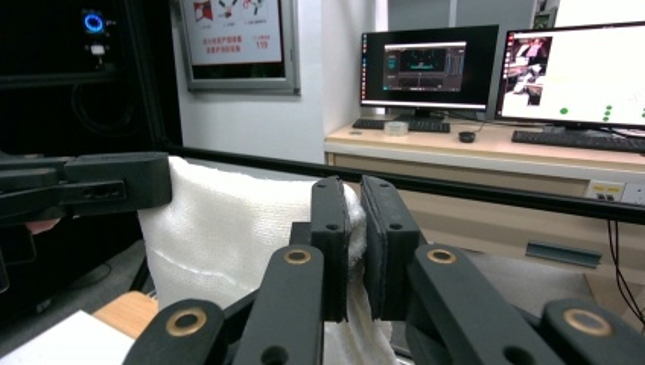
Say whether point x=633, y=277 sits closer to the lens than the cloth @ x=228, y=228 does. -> No.
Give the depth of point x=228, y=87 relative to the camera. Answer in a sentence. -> Along the camera's viewing axis, point x=228, y=87 is 152 cm out.
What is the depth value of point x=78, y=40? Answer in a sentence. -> Along the camera's viewing axis, point x=78, y=40 is 126 cm out.
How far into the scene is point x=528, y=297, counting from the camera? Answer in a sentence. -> Along the camera's viewing axis, point x=528, y=297 is 153 cm out.
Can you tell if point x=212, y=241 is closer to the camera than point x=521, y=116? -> Yes.
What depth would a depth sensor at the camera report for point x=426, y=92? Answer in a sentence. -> From the lens, point x=426, y=92 is about 158 cm away.
